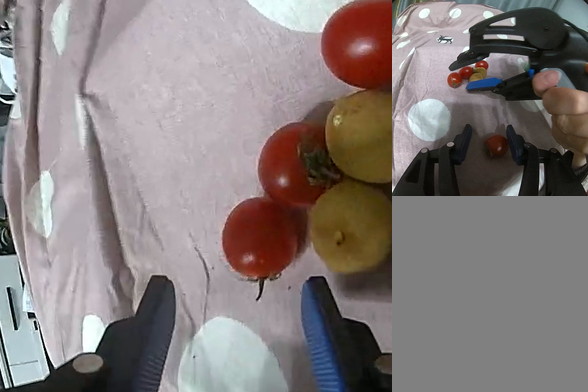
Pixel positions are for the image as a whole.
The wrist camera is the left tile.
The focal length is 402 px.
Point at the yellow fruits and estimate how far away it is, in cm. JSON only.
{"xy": [374, 135], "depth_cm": 9.6}
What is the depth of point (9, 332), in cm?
170.9
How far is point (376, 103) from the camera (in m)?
0.10
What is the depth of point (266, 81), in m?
0.15
